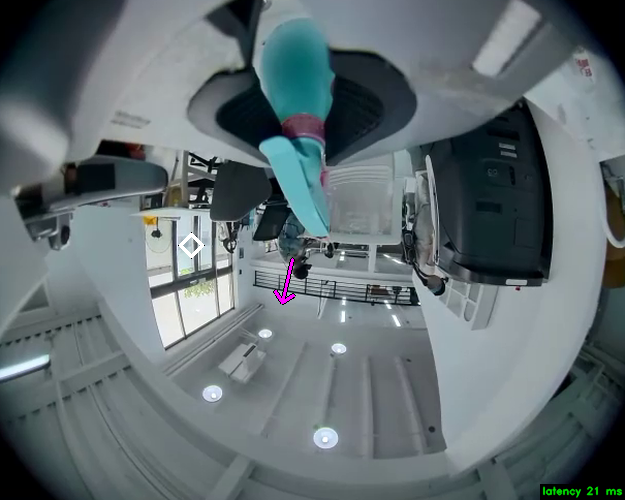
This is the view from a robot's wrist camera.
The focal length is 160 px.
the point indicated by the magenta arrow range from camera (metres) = 6.10
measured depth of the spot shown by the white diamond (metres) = 3.87
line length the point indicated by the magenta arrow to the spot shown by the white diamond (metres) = 3.92
